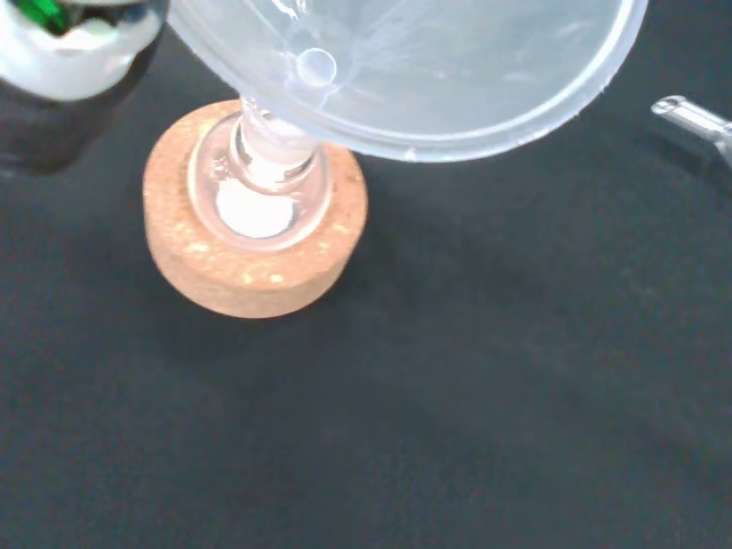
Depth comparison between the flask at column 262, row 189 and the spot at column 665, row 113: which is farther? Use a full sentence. Between the spot at column 665, row 113 and the flask at column 262, row 189, the one that lies farther from the camera is the spot at column 665, row 113.
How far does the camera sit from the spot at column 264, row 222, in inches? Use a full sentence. The z-distance from the camera to the spot at column 264, row 222 is 9.2 inches.
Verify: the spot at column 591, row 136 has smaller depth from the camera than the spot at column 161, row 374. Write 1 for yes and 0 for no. 0
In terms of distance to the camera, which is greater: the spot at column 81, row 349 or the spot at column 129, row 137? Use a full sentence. Of the pair the spot at column 81, row 349 and the spot at column 129, row 137, the one farther out is the spot at column 129, row 137.
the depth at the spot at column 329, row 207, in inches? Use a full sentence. The camera sees the spot at column 329, row 207 at a depth of 9.8 inches.
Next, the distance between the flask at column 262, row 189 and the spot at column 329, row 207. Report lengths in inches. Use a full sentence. The direct distance between the flask at column 262, row 189 and the spot at column 329, row 207 works out to 1.2 inches.
